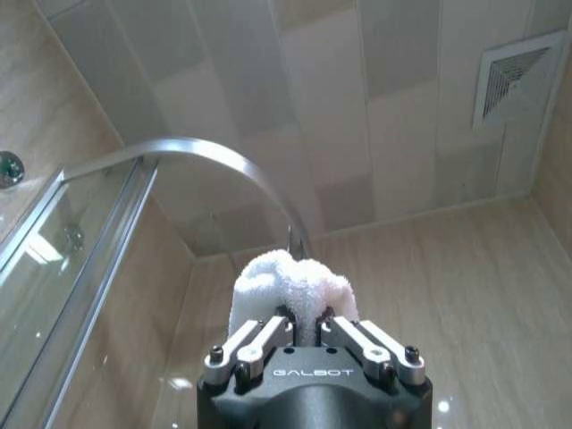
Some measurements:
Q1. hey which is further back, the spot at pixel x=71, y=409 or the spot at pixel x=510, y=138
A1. The spot at pixel x=510, y=138.

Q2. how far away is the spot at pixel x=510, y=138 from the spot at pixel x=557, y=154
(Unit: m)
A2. 0.18 metres.

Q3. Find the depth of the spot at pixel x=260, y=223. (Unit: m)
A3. 1.71 metres.

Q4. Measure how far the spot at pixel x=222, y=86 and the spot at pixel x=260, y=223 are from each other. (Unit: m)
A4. 0.64 metres.

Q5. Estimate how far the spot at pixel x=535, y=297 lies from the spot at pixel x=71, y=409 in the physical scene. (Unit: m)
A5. 1.89 metres.

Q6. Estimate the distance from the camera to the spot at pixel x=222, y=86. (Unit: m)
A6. 1.27 metres.

